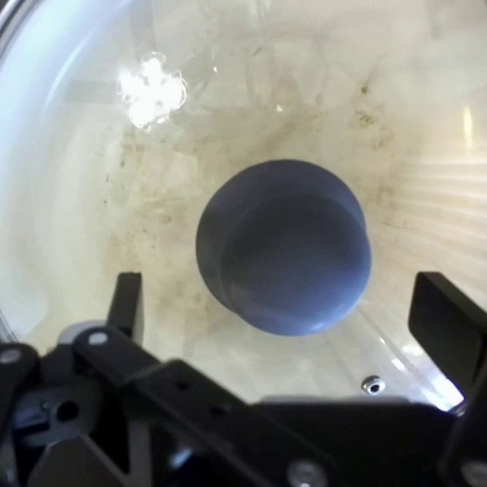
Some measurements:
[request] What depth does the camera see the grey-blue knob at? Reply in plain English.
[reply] Seen from the camera, the grey-blue knob lies at a depth of 17 cm.
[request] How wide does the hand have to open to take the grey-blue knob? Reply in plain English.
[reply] For the grey-blue knob, the width is 6 cm.
